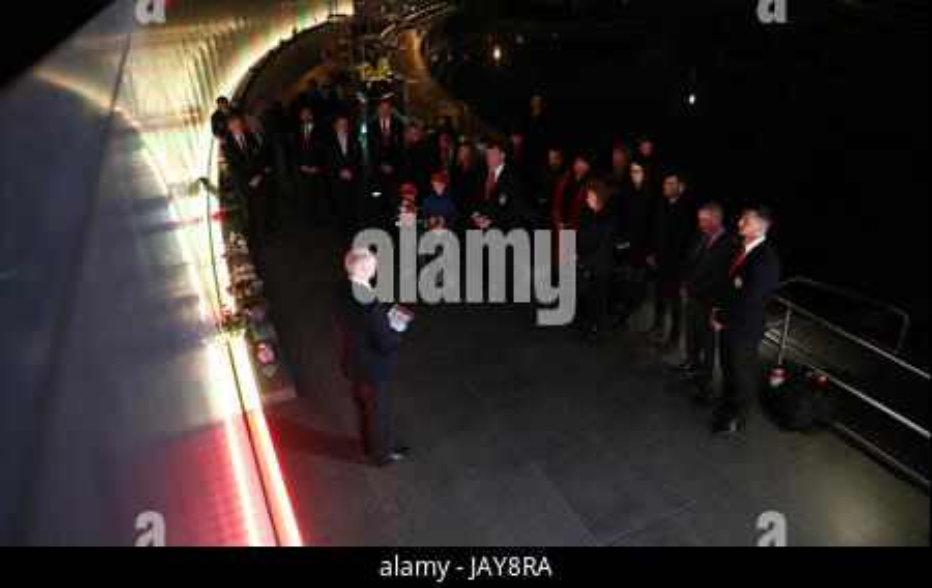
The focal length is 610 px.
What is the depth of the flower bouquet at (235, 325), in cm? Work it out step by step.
Edges: (221, 324), (249, 324)
Real size ≈ 26.2 cm
Apparent size = 249 − 221 = 28 px
Depth = focal length × real size ÷ apparent size = 610 × 26.2 ÷ 28 = 570.8 cm
